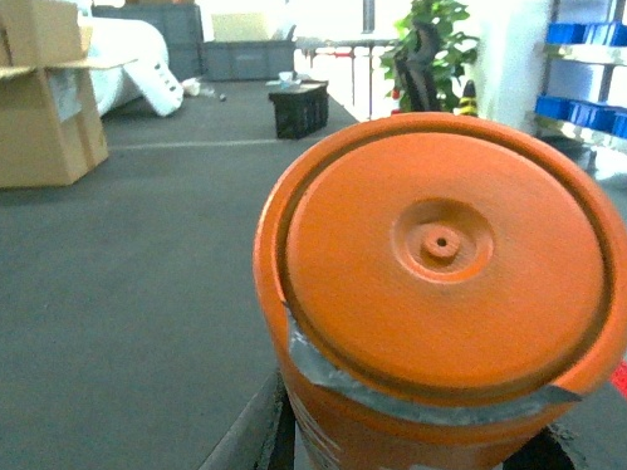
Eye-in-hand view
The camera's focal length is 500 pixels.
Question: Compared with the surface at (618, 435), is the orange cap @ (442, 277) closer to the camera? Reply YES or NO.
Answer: YES

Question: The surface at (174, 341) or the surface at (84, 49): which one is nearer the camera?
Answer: the surface at (174, 341)

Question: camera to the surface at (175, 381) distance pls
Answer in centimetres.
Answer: 50.6 cm

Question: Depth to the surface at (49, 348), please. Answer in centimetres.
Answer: 57.1 cm

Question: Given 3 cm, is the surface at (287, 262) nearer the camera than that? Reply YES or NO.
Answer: NO

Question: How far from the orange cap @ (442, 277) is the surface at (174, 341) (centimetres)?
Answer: 55.1 cm

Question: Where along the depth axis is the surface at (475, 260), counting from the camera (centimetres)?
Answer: 6.3 cm

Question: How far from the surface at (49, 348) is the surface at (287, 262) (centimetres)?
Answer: 59.6 cm

